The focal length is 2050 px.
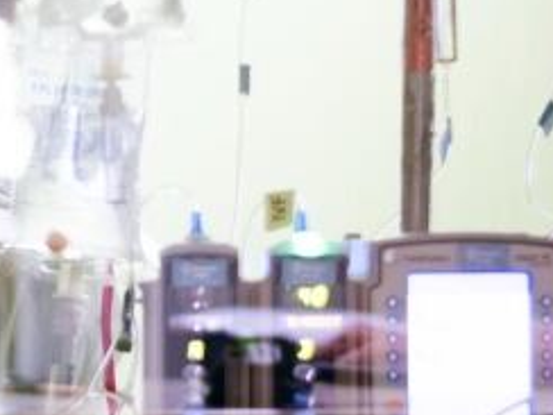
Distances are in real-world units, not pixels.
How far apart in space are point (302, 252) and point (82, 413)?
0.28 m

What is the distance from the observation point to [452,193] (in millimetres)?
2199

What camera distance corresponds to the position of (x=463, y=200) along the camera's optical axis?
2196 mm

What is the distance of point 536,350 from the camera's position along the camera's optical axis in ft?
6.68

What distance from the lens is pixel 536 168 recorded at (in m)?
2.29

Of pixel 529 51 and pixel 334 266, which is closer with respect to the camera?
pixel 334 266

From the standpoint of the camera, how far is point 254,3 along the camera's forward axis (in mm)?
2317

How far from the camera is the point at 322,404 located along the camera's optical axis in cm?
200

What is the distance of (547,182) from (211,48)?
1.30ft

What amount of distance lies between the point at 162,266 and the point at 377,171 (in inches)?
14.1

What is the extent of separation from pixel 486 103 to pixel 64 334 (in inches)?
22.5

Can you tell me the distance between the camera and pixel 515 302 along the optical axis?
6.68ft

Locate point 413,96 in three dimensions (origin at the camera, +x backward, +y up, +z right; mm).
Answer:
(-2187, 117, 145)

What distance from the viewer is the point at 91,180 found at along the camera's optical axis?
2.11 metres

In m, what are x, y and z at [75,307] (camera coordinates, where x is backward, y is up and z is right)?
(-2.08, -0.10, -0.20)

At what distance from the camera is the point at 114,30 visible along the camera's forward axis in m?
2.11

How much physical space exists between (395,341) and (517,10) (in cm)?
51

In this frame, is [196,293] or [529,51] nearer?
[196,293]

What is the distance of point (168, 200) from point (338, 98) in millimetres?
251

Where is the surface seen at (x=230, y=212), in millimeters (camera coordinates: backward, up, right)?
(-2212, -5, -50)
